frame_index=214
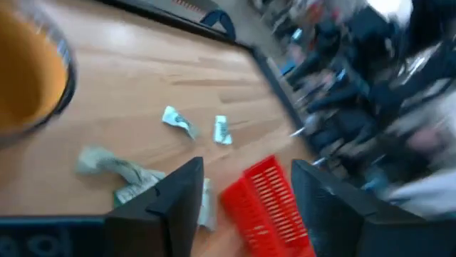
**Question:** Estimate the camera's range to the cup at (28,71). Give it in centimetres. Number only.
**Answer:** 14.6

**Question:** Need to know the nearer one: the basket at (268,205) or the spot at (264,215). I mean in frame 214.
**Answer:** spot at (264,215)

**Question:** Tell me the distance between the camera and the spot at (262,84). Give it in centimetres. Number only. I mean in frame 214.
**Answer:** 69.0

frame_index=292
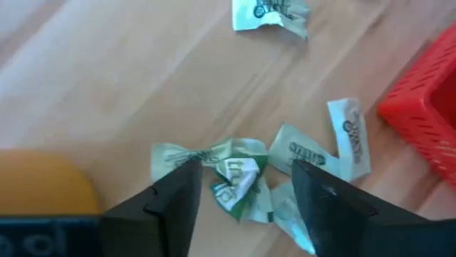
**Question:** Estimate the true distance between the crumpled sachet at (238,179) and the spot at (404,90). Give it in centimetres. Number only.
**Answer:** 13.1

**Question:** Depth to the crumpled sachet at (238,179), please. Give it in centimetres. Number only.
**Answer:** 15.6

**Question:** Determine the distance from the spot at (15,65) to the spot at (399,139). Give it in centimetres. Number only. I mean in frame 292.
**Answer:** 29.6

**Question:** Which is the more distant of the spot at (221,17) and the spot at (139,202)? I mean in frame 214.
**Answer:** spot at (221,17)

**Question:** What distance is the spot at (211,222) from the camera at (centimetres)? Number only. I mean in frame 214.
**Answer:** 27.6

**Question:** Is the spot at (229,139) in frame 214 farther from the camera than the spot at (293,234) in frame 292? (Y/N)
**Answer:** Y.

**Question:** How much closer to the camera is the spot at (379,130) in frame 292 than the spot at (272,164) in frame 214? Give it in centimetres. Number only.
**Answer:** 18.7

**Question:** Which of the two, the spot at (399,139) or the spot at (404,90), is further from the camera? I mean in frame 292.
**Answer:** spot at (399,139)

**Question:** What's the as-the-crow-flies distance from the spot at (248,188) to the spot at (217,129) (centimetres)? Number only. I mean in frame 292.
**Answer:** 4.9

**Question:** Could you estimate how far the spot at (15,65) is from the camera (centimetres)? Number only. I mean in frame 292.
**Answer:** 16.1

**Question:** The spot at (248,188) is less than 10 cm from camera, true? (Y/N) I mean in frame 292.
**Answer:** N.

